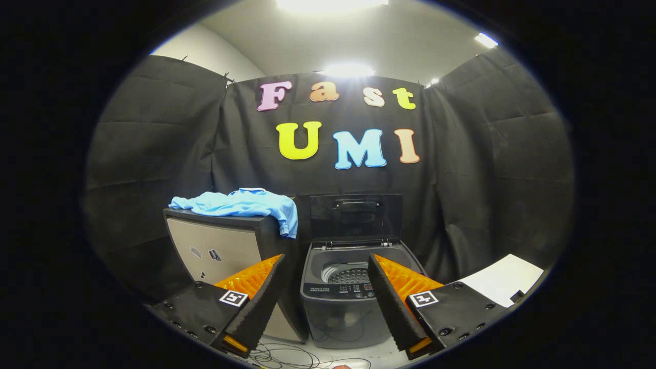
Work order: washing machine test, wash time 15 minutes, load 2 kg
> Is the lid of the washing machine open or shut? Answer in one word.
Open
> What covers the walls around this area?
Black cloth curtains
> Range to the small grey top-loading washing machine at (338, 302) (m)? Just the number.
0.344
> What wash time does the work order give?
15 minutes
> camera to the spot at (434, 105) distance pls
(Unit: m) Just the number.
0.997
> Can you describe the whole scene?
A gripper with two orange and black fingers faces a small dark top-loading washing machine. To the left, a light blue garment lies on top of a cabinet with a pale front. Colourful letters spelling "Fast UMI" hang on a black cloth backdrop.
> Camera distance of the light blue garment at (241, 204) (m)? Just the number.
0.371
